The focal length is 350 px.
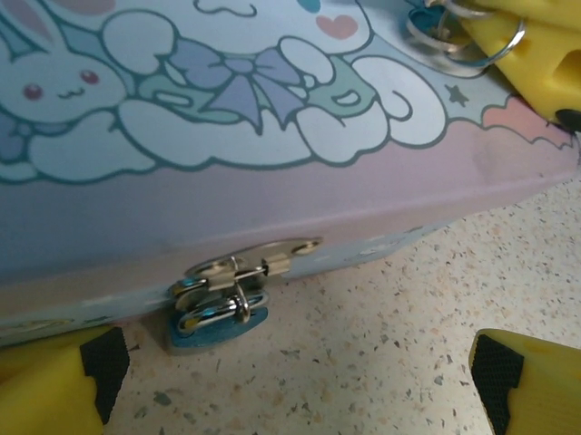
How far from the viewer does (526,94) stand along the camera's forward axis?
0.08m

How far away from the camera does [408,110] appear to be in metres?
0.07

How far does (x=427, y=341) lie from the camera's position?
13.5cm

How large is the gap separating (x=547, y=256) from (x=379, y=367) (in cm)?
12.2

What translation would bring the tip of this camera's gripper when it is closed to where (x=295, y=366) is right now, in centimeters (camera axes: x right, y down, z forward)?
(0.0, 1.4, 2.1)

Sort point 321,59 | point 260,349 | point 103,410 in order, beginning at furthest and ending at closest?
point 260,349 → point 103,410 → point 321,59

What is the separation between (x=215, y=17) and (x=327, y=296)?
9.6cm

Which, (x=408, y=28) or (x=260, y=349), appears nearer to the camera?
(x=408, y=28)

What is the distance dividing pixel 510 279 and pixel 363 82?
14.5 cm

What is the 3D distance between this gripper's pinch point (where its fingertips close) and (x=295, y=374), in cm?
2.6

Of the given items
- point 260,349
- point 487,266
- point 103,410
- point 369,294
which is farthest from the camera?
point 487,266

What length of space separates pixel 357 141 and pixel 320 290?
7.8cm

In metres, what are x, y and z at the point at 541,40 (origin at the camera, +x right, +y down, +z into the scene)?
(0.048, -0.034, 0.067)

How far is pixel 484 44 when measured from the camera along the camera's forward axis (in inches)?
2.82

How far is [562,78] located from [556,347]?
5.8 centimetres

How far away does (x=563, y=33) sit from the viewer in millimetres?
64

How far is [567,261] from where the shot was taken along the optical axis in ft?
0.61

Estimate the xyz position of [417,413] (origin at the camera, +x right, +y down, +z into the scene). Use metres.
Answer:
(0.044, 0.069, 0.123)

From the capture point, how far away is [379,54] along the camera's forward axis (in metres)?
0.07

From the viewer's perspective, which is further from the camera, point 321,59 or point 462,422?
point 462,422

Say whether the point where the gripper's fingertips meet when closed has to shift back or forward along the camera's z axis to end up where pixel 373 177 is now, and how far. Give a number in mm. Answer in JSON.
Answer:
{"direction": "back", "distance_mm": 34}

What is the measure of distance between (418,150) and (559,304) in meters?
0.16

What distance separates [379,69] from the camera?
68 mm

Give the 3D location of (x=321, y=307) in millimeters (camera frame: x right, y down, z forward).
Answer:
(11, 32, 125)

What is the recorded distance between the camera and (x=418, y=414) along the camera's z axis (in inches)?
4.82

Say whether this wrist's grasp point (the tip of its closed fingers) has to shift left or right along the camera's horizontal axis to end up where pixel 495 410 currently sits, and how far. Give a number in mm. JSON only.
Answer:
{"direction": "right", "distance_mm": 48}

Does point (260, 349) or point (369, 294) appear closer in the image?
point (260, 349)
